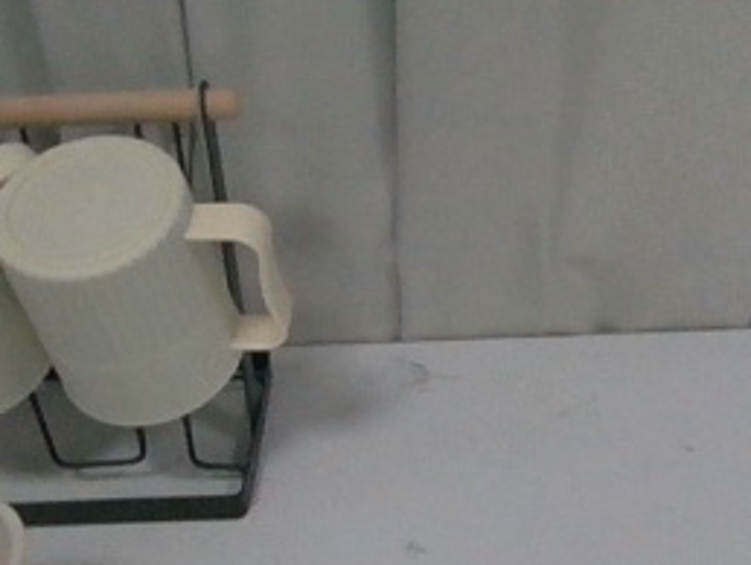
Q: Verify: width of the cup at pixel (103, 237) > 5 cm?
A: yep
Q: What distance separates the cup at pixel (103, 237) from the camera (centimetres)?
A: 42.2 cm.
